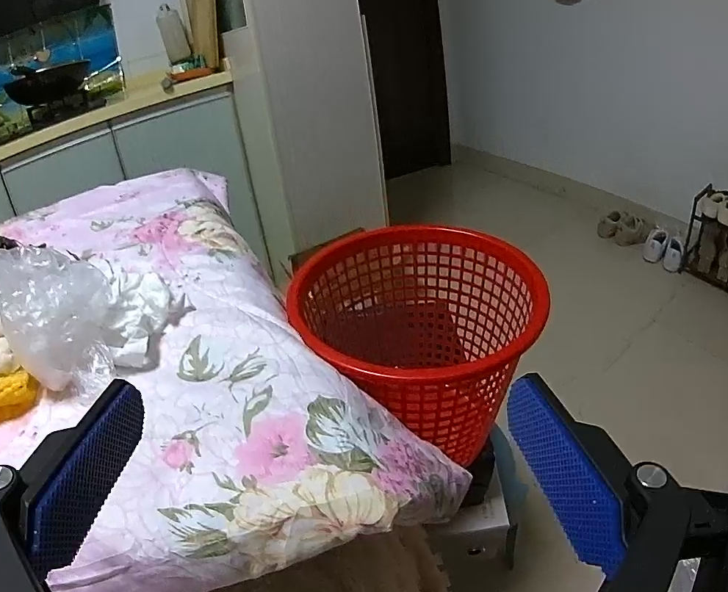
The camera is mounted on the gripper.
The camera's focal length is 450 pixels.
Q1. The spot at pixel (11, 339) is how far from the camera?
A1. approximately 0.220m

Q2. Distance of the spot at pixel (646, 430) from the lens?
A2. approximately 0.912m

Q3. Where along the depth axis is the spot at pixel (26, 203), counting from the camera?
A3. approximately 1.014m

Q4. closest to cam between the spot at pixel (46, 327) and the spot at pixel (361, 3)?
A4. the spot at pixel (46, 327)

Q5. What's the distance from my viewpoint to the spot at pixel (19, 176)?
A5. approximately 0.970m

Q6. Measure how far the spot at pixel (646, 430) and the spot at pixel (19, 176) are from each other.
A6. approximately 1.785m

